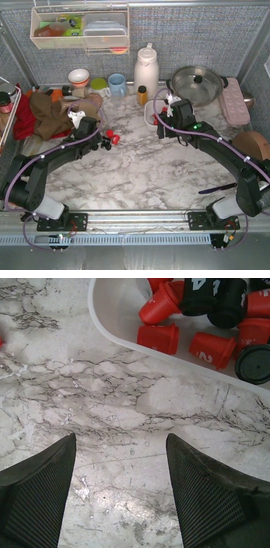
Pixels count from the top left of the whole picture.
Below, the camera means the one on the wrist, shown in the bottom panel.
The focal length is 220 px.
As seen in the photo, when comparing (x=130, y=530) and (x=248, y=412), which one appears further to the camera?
(x=130, y=530)

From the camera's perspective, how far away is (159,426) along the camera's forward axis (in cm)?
27.7

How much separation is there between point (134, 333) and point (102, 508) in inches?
9.06

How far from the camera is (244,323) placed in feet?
0.752

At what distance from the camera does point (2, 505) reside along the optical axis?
2.34 inches

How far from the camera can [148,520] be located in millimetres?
286

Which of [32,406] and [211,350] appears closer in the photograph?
[211,350]

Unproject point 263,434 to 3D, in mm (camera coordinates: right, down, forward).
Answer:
(151, 25, 264)

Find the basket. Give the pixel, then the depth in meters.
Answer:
(112, 306), 0.262 meters

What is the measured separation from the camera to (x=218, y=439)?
270 mm

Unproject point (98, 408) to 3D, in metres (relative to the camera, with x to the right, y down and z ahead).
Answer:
(-0.047, -0.005, 0.284)

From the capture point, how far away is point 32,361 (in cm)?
28.9

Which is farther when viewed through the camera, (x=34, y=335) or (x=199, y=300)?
(x=34, y=335)

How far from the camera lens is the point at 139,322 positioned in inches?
10.59

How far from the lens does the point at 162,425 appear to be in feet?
0.907

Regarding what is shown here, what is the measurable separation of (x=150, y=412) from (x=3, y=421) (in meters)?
0.205

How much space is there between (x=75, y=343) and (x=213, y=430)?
205 mm

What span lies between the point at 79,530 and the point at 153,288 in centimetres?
31.6
